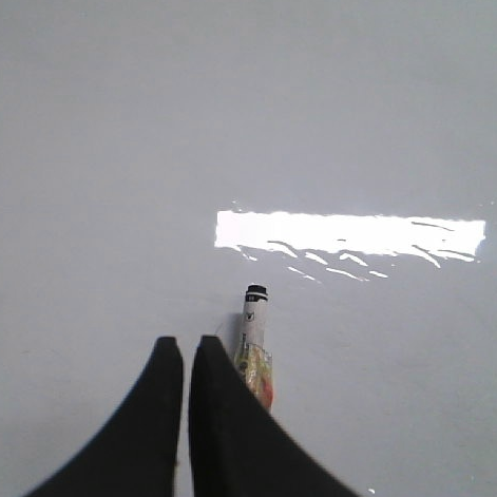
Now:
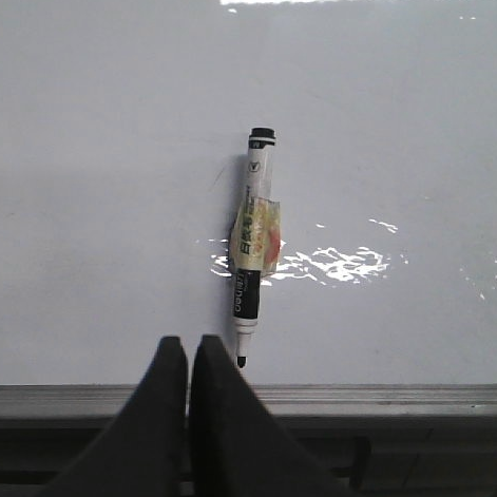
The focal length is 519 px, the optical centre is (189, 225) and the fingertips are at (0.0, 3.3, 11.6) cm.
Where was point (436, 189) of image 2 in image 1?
[410, 357]
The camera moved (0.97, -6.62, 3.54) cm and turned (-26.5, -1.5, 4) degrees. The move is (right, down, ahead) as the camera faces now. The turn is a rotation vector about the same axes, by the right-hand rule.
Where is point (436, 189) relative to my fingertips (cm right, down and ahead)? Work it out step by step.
In image 1: (410, 357)
Lens distortion: small
Corrected for the turn = (410, 357) rotated by (26.5, 1.5, -4) degrees = (426, 96)
Disparity in y = 96 - 189 = -93 px
Pixels from centre = 96 - 225 = -129 px
Depth = (focal length * move down - pixels from centre * move ahead) / disparity = (519 * (-6.62) - (-129) * 3.54) / (-93) = (-3435.78 - (-456.66)) / (-93) = -2979.12 / (-93) = 32.0 cm
Right of the camera = (x - centre x) * depth / focal length = (436 - 189) * 32.0 / 519 = 15.2 cm
Down from the camera = (y - centre y) * depth / focal length = (189 - 225) * 32.0 / 519 = -2.2 cm
From the fingertips = (right, down, depth) - fingertips = (15.2, -2.2, 32.0) - (0.0, 3.3, 11.6) = (15.2, -5.5, 20.4) cm
Is that point where the fingertips would close? no
